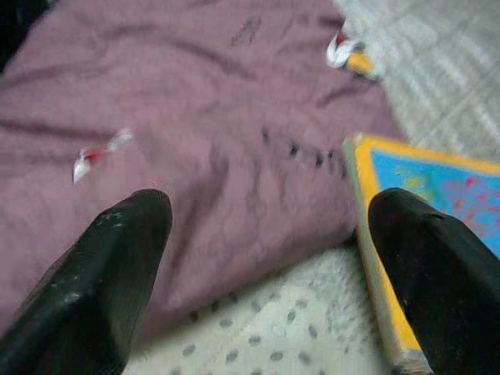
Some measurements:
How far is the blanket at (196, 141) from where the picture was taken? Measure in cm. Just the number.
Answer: 19.5
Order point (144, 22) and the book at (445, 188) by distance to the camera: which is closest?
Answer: book at (445, 188)
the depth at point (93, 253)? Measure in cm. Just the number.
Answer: 6.2
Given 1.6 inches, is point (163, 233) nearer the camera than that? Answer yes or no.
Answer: No
